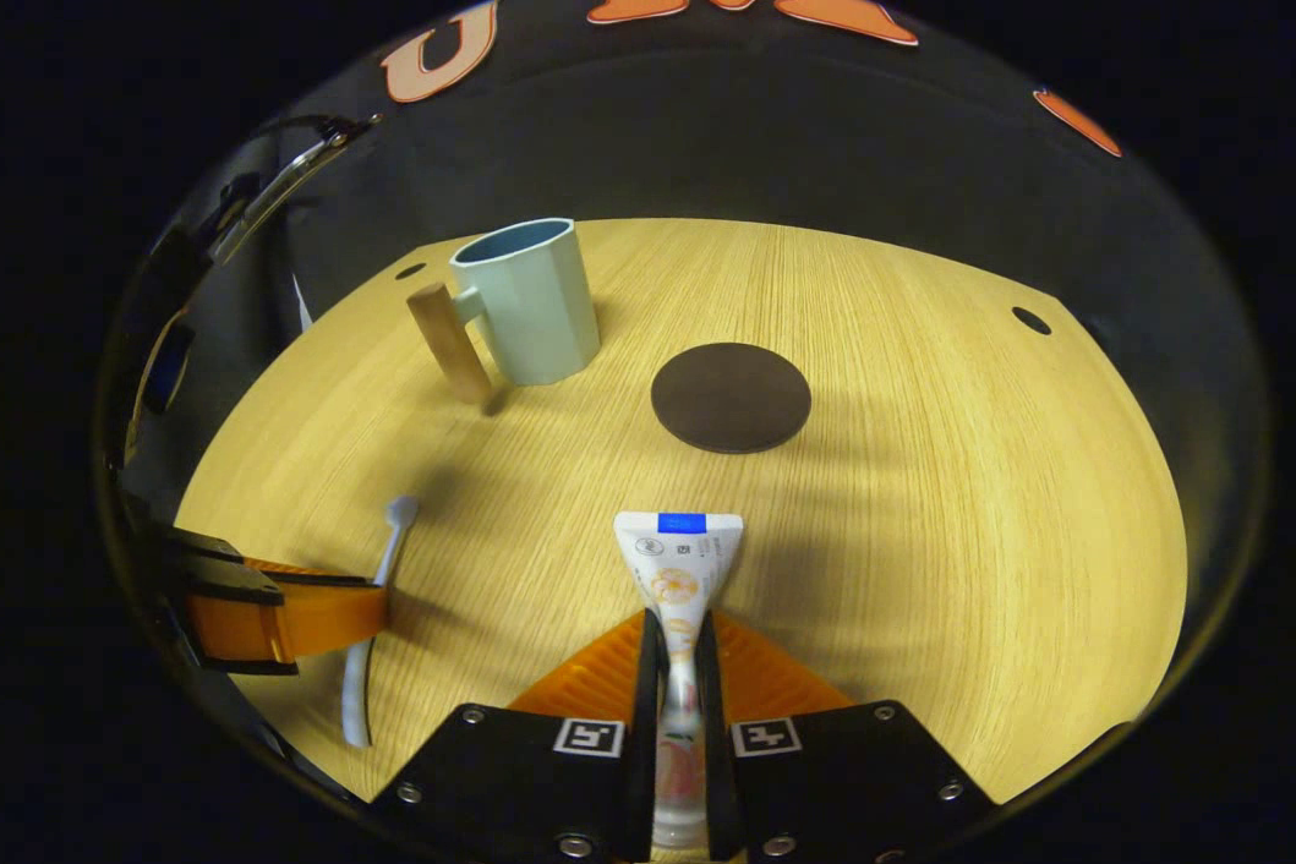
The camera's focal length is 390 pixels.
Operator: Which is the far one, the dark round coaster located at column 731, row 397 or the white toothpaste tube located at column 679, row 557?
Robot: The dark round coaster
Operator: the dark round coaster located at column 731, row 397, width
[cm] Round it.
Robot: 9 cm
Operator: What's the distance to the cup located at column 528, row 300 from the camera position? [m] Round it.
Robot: 0.18 m
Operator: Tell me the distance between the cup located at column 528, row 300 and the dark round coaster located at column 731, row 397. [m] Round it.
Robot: 0.12 m
